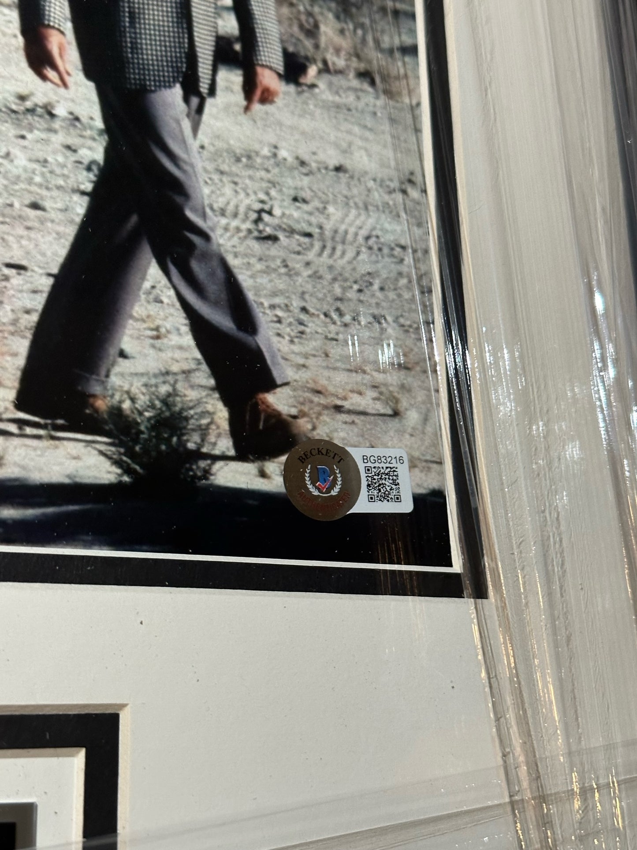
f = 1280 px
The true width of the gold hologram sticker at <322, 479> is 1.9 cm.
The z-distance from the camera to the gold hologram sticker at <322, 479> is 29.4 cm.
